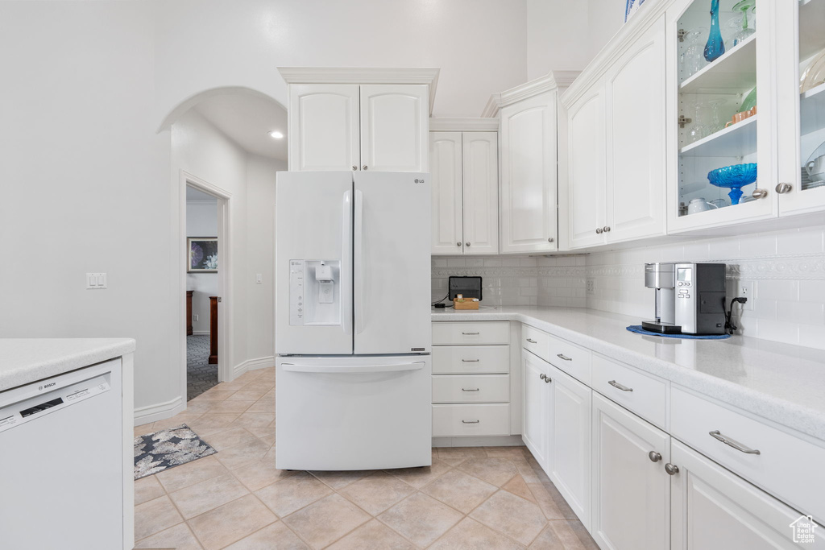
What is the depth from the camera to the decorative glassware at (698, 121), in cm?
130.4
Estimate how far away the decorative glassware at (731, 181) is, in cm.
115.1
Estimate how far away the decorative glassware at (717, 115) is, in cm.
123.4
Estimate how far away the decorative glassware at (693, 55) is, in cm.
131.2
